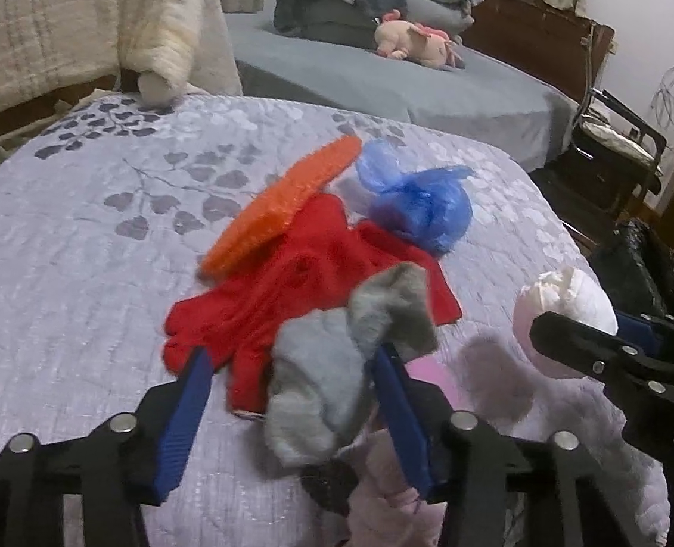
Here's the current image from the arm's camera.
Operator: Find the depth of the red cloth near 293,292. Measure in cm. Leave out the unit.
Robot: 14.7
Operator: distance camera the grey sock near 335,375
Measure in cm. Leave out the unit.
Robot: 11.7
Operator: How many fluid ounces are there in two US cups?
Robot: 16 fluid ounces
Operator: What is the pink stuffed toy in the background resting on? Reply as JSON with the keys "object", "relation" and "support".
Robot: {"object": "pink stuffed toy", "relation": "on", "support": "bed"}
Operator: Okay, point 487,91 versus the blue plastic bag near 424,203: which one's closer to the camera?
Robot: blue plastic bag near 424,203
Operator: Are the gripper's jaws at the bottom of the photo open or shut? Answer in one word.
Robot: Open
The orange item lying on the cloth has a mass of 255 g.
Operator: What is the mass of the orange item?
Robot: The orange item has a mass of 255 g.
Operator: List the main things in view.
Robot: Red cloth, orange carrot-like item, blue plastic bag, grey cloth, pink items, white crumpled ball, gripper, patterned quilt, bed, stuffed toy, chair
